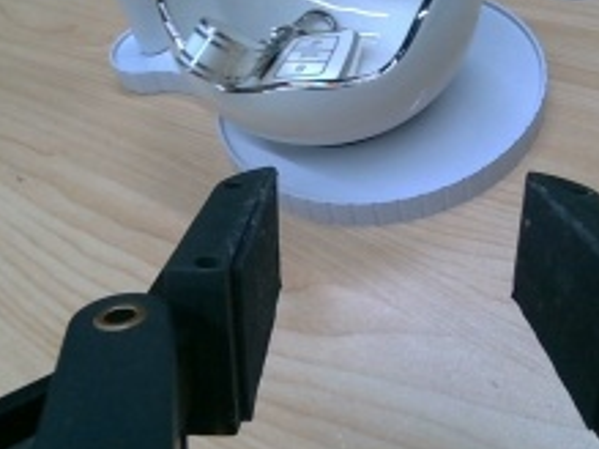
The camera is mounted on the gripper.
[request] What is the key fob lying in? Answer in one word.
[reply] Bowl
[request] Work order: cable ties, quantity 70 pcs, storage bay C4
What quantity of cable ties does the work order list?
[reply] The work order lists 70 pcs of cable ties.
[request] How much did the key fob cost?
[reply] Can't tell from the photo.
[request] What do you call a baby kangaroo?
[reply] A joey
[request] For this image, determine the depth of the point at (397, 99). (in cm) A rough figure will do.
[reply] 23
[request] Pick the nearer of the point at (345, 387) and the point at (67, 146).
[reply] point at (345, 387)
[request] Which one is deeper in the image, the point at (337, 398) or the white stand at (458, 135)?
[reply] white stand at (458, 135)
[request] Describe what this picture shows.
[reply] Between the two black jaws of a gripper, a wooden surface can be seen with a shiny white bowl-like holder containing keys, resting on a pale round base.
